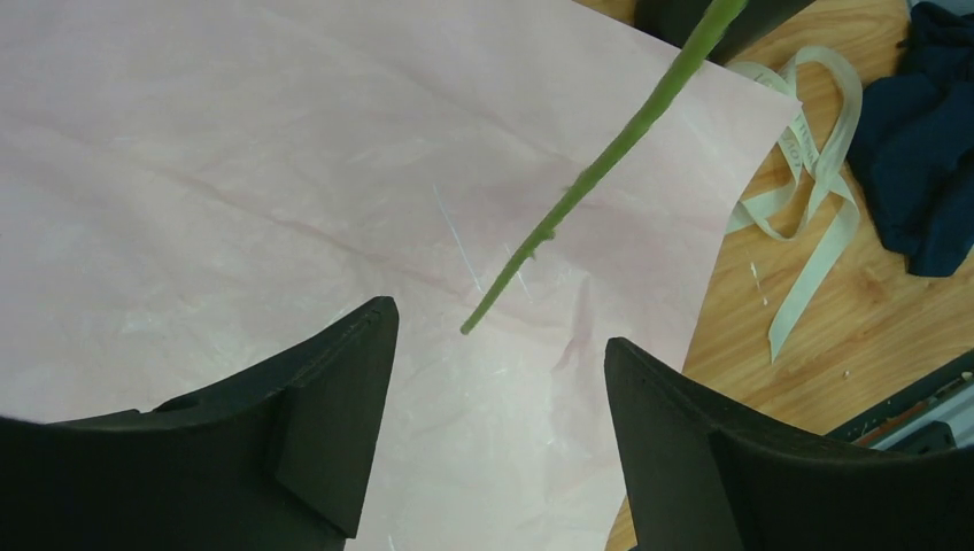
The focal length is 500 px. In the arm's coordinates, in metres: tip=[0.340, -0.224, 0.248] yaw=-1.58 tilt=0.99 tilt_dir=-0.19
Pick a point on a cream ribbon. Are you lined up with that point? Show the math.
Cream ribbon: pixel (756, 209)
Spot straight below the gripper: (415, 331)
Offset right in the image ~ 0.311 m
Offset up in the image ~ 0.118 m
Image right, in the arm's axes = (cos(yaw), sin(yaw)) = (cos(-1.58), sin(-1.58)) = (-0.009, -1.000)
Image up, in the arm's axes = (-sin(yaw), cos(yaw)) = (1.000, -0.009)
Move = offset right * image right + offset up * image up = 0.311 * (-0.009, -1.000) + 0.118 * (1.000, -0.009) = (0.115, -0.312) m
New position = tip + move = (0.340, -0.224) + (0.115, -0.312) = (0.455, -0.536) m
Length of the move = sqrt(0.115**2 + (-0.312)**2) = 0.333 m
Lined up (within 0.02 m)? 0.333 >= 0.02, so no
